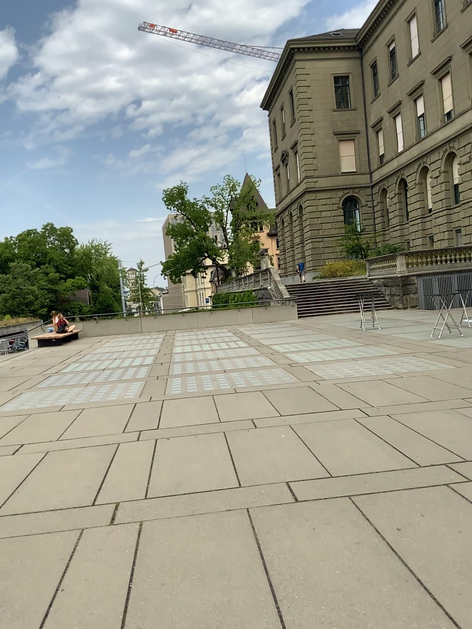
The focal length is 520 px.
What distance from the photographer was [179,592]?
8.95ft

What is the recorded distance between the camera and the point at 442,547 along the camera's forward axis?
2963 mm

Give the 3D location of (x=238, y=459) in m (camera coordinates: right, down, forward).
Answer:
(0.01, 1.33, 4.76)

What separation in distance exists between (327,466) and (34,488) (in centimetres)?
245

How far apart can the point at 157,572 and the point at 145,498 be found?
1.10 metres

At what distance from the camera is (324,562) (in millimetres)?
2902

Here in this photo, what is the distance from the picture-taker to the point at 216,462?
187 inches

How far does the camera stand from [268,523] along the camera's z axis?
11.3 feet

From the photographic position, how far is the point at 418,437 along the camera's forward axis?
4.83 metres

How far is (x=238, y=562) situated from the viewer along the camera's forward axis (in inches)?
117

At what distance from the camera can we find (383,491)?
12.5 ft

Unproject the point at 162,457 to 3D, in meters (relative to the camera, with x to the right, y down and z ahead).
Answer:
(-0.71, 1.38, 5.00)

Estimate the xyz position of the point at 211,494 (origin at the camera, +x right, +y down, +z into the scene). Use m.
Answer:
(-0.20, 1.39, 4.01)

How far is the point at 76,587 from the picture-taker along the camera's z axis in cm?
284
